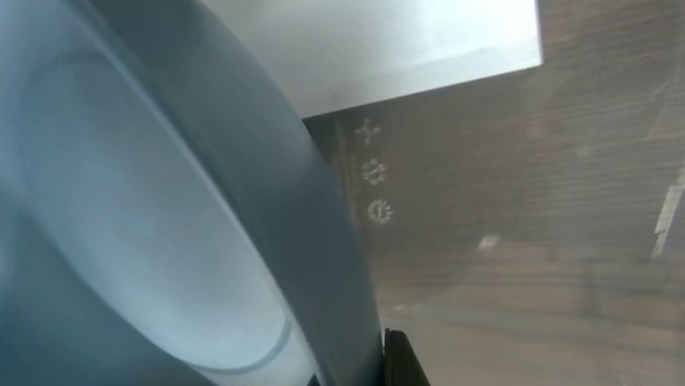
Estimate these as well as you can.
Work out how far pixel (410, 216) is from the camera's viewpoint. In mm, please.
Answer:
154 mm
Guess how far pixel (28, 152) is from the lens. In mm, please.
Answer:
125 mm
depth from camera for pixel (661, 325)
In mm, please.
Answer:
122 mm
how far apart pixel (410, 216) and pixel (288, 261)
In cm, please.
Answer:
9.7 cm
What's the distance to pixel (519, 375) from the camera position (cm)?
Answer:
15.0 cm
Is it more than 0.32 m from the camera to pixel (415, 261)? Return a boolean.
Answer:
false
